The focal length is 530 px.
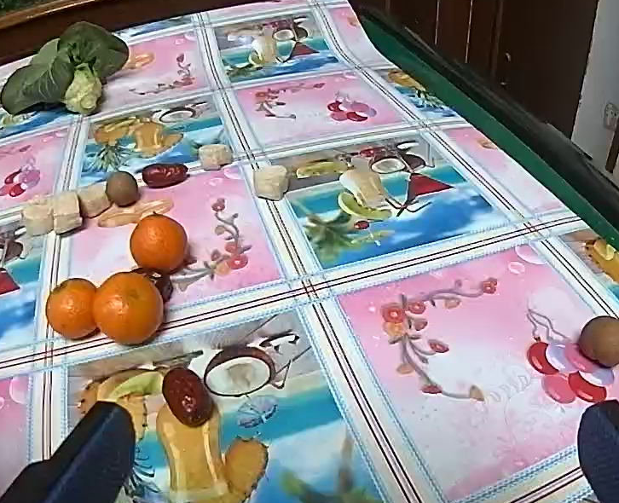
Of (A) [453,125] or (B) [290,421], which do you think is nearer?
(B) [290,421]

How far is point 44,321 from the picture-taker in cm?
25.4

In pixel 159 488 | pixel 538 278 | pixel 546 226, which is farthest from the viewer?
pixel 546 226

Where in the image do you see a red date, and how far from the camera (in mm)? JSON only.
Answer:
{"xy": [188, 396], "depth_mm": 200}

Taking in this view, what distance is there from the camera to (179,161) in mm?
372

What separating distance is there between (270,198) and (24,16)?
110.6 cm

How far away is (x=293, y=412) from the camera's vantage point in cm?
20.8

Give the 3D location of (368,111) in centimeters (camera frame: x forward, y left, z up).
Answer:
(42.1, -4.8, 11.6)

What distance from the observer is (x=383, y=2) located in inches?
50.88

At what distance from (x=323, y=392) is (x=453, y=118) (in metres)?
0.279

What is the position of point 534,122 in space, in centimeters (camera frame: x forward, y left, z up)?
(38.1, -17.7, 10.4)

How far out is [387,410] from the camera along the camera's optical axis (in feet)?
0.672

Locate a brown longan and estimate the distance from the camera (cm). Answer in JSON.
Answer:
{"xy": [604, 337], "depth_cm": 20.3}

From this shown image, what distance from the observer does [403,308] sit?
0.819ft

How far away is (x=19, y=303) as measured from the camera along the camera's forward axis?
0.264m

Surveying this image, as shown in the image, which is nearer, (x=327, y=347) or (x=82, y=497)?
(x=82, y=497)

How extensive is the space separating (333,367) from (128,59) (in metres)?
0.410

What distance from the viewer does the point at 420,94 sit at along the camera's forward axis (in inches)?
17.54

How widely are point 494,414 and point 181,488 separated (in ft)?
0.417
